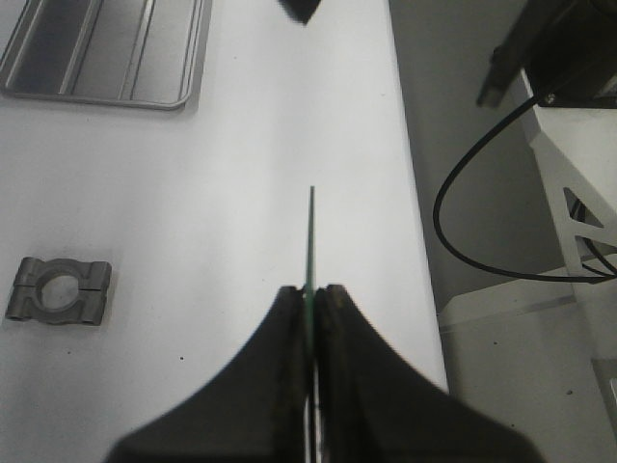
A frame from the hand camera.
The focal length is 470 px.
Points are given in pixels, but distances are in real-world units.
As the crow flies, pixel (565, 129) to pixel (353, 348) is 0.41 m.
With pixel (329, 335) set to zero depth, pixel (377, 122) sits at 0.30 m.
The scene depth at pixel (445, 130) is 1.36 m.
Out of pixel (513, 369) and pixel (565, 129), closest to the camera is pixel (565, 129).
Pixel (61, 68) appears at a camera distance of 0.38 m.
